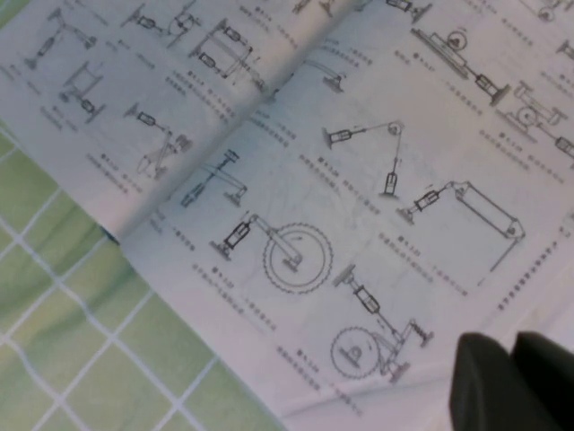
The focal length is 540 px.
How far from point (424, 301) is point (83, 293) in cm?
17.5

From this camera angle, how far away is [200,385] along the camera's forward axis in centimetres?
27.2

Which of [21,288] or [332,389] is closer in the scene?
[332,389]

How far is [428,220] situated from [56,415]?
0.206 m

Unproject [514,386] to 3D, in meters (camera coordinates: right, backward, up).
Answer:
(0.038, -0.092, -0.027)

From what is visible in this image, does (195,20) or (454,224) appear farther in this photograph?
(195,20)

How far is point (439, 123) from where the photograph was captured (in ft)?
0.902

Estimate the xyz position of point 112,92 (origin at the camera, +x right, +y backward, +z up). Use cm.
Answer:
(-9.6, -30.7, 7.6)

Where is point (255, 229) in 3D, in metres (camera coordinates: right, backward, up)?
(-0.014, -0.265, -0.001)

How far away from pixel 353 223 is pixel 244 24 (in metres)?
0.130

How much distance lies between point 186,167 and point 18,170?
0.111 meters

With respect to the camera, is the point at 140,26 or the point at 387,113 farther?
the point at 140,26

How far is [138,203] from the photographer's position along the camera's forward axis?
281mm

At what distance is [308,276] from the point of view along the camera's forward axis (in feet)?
0.857

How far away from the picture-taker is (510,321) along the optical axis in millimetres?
249

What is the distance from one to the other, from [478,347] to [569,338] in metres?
0.167

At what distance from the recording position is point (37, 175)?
0.319 m

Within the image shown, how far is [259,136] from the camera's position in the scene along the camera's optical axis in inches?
10.99

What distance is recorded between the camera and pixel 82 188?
0.290 m

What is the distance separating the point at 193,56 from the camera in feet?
0.994

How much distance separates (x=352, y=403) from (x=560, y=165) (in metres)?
0.152
